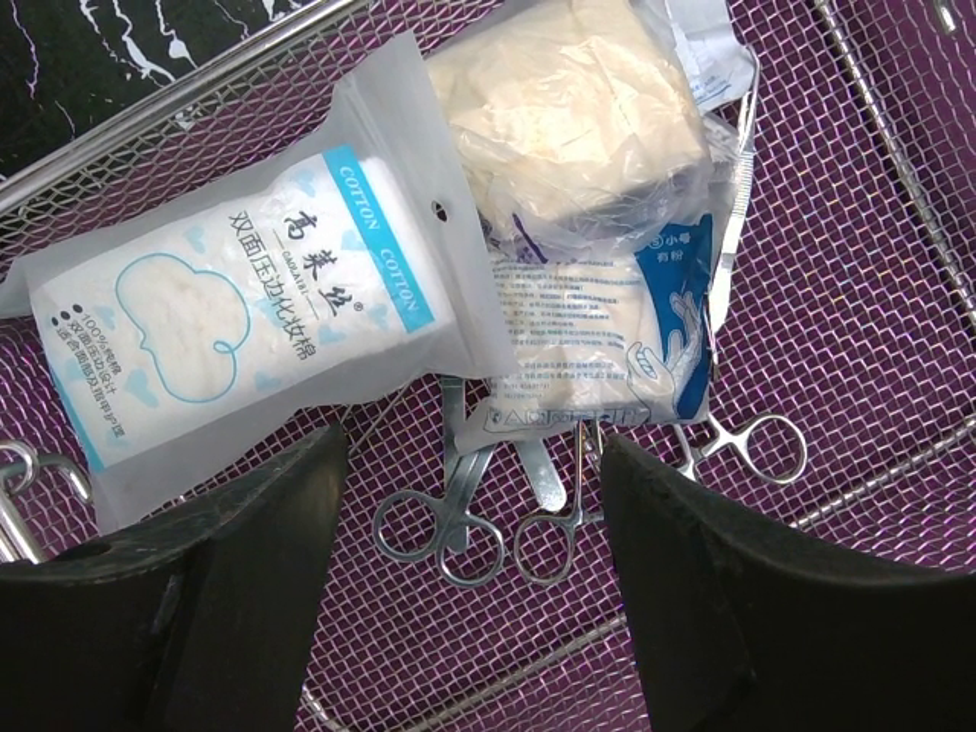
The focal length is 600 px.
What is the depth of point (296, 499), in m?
0.111
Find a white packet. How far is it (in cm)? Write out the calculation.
Pixel: (307, 281)
Opposite edges: (50, 365), (468, 198)
Apparent span = √((468 − 50)² + (365 − 198)²) = 450 px
True span ≈ 14.7 cm
Depth = focal length × true span / apparent span = 600 × 14.7 / 450 = 19.6 cm
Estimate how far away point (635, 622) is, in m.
0.116
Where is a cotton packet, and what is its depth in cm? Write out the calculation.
Pixel: (565, 98)
Opposite edges: (464, 165), (686, 85)
Apparent span = √((686 − 464)² + (165 − 85)²) = 236 px
True span ≈ 7.5 cm
Depth = focal length × true span / apparent span = 600 × 7.5 / 236 = 19.1 cm
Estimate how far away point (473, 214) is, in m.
0.189
